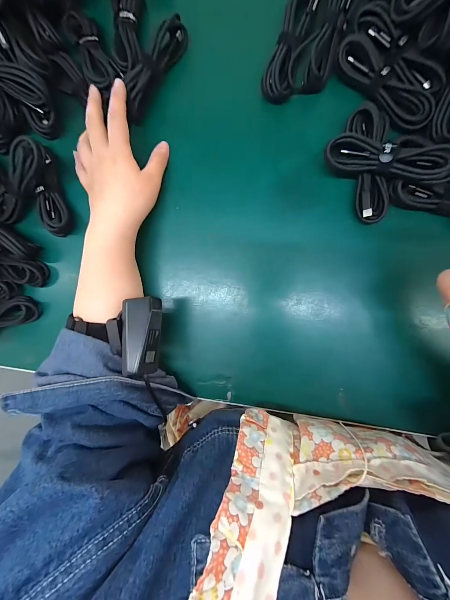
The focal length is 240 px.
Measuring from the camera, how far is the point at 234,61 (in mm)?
283

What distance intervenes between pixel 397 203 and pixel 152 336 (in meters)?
0.28

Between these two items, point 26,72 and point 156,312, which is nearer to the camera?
point 156,312

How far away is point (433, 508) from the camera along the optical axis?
0.18 meters

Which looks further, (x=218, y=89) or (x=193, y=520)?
(x=218, y=89)

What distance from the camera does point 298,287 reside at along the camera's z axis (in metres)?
0.41

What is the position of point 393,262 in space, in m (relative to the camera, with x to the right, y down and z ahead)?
(0.229, -0.051, 0.324)

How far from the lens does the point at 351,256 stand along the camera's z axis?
14.20 inches

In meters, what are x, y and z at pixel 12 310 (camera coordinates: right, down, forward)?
(-0.265, 0.013, 0.297)

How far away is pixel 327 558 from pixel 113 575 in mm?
128

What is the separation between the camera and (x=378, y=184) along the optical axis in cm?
24.4

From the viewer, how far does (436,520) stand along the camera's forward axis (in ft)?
0.57

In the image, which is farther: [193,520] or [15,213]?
[15,213]

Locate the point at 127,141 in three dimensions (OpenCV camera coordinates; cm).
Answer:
(-10.3, -16.8, 25.2)

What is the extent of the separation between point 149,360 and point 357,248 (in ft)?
1.06

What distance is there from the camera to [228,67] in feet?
0.93

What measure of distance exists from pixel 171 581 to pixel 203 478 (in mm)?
55

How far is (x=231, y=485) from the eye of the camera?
0.604ft

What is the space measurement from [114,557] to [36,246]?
12.64 inches

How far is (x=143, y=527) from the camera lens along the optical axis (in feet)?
0.55

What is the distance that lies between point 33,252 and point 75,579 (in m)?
0.31

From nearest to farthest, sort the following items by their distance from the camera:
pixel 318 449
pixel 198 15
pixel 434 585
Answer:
1. pixel 434 585
2. pixel 318 449
3. pixel 198 15

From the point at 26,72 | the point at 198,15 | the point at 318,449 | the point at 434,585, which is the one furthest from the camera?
the point at 198,15
